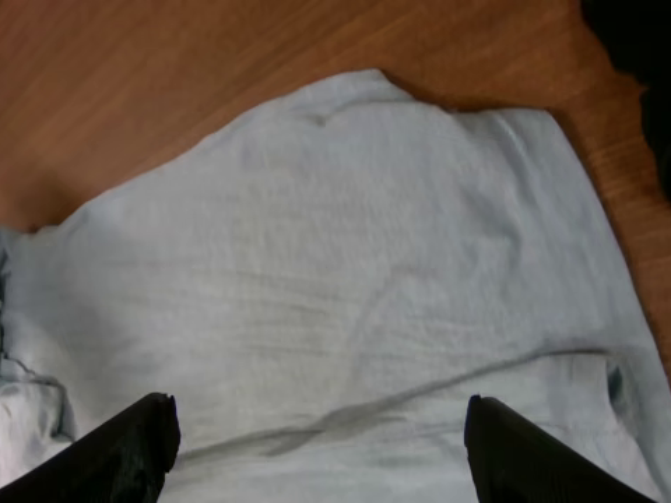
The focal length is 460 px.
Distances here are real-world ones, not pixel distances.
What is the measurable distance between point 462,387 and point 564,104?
0.15m

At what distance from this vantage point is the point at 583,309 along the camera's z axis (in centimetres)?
21.1

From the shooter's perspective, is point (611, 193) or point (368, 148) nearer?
point (611, 193)

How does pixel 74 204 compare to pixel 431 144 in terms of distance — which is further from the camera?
pixel 74 204

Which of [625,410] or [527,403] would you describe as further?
[527,403]

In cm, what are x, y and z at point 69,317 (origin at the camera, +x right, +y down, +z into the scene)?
(-23.8, 5.9, 39.5)

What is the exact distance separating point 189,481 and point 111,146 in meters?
0.27

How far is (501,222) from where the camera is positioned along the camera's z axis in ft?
0.73

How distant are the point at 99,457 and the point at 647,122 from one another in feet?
0.70

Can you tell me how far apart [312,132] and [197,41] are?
0.379 ft

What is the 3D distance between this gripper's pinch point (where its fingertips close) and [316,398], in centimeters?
19.5

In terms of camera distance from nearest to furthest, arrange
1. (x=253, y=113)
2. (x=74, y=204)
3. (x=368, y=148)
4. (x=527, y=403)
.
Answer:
(x=527, y=403), (x=368, y=148), (x=253, y=113), (x=74, y=204)

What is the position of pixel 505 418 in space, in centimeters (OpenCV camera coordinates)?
(3.0, 2.9, 8.0)

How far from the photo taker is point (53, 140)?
1.283 feet

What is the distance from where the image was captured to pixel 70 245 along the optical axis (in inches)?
15.19

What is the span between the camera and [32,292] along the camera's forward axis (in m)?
0.42

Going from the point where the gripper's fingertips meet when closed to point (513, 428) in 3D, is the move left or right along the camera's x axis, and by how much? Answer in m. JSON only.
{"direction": "right", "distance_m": 0.033}

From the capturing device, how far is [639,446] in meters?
0.20

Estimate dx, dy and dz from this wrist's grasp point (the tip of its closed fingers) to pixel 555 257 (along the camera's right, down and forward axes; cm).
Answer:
(10.6, -3.2, 11.9)

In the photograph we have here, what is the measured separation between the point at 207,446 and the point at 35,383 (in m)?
0.21

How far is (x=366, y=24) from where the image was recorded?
0.824 ft

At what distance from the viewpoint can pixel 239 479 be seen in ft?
1.02

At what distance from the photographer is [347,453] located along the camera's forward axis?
0.892 feet

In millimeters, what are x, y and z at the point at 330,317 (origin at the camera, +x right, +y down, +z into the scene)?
(-3, 40, 273)

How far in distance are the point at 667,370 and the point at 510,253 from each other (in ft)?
0.27

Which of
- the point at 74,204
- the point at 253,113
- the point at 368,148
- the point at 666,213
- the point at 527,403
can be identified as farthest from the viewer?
the point at 74,204

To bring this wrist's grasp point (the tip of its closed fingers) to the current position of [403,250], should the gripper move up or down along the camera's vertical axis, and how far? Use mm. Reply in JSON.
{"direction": "up", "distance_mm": 35}
